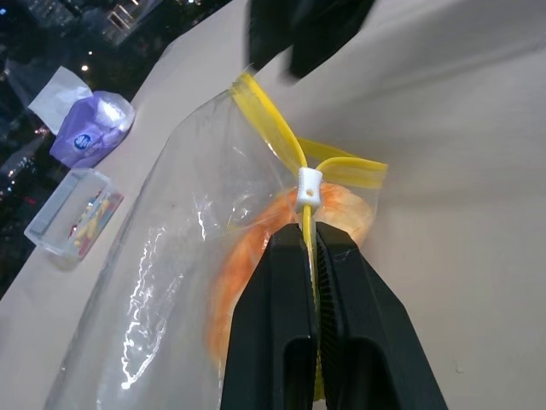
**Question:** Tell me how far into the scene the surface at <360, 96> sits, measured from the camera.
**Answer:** About 0.224 m.

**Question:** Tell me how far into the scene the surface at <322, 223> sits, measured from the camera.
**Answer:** About 0.094 m.

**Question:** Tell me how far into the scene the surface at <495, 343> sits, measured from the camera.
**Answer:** About 0.107 m.

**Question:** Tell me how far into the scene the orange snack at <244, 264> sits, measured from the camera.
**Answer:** About 0.156 m.

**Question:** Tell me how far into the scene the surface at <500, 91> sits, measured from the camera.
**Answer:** About 0.160 m.

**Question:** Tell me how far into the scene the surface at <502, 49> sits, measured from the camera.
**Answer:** About 0.174 m.

